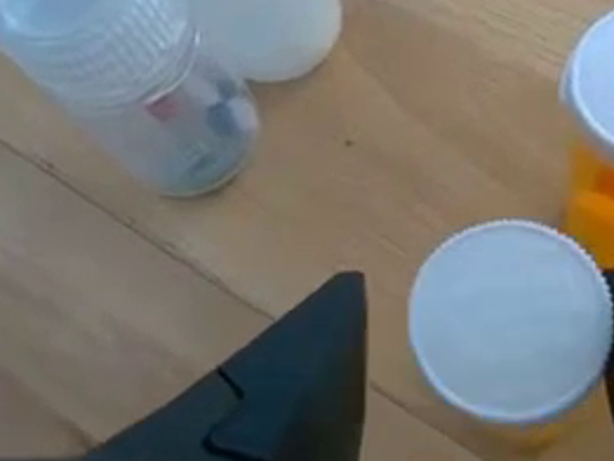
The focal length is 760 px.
Can you tell how far pixel (69, 198) is from the camera?
The depth is 36.9 centimeters.
Judging from the image, how far is the orange bottle near (511, 323) from pixel (69, 198)?
About 30.8 centimeters.
Seen from the camera, which is farther off, the orange bottle near (511, 323) or pixel (99, 29)?
I'd go with pixel (99, 29).
What's the range from the camera to pixel (125, 205)?
18.7 centimeters, roughly.
How much deeper does pixel (579, 182) sit in the image than pixel (321, 379)?
That's about 5.6 centimeters.
Need depth of pixel (36, 424) from the camera.
It's roughly 33.6 centimeters from the lens.
What's the camera depth reading for pixel (549, 135)?
Depth: 16.8 centimeters.
Tell me how far it is between pixel (125, 205) and pixel (579, 182).
Roughly 10.6 centimeters.
